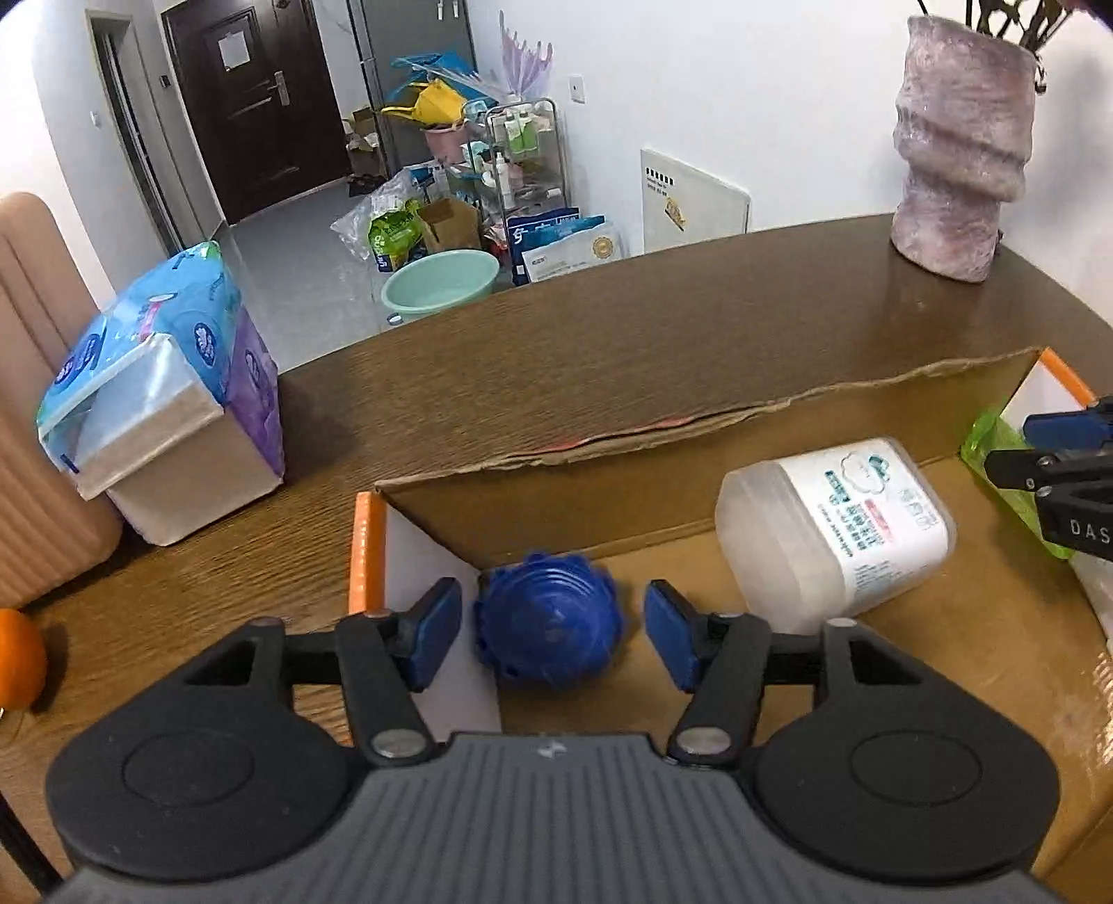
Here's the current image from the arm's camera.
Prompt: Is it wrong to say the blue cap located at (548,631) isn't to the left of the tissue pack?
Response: no

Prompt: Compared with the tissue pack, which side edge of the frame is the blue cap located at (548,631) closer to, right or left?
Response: right

